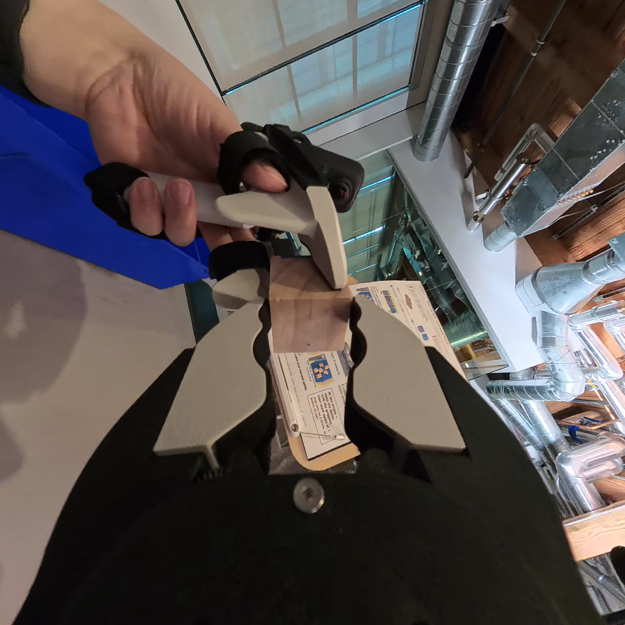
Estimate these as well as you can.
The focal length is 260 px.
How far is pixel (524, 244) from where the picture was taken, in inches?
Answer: 107.3 inches.
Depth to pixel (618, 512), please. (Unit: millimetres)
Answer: 2094 millimetres.
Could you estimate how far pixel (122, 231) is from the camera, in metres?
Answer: 0.281 metres.
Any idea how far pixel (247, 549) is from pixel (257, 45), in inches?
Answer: 126.9 inches.
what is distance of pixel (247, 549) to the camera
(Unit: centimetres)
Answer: 4.3 centimetres.
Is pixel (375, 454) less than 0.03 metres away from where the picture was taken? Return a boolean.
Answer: False
